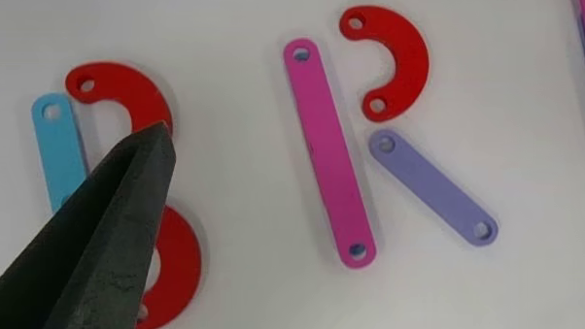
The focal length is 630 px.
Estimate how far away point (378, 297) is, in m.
0.339
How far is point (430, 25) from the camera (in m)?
0.371
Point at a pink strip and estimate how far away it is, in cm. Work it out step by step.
Location: (303, 63)
Edge pixels: (295, 40), (362, 267)
Span in pixels = √((362 − 295)² + (267 − 40)²) = 237 px
True span ≈ 13.1 cm
Depth = focal length × true span ÷ span in pixels = 630 × 13.1 ÷ 237 = 34.8 cm
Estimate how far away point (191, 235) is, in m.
0.333
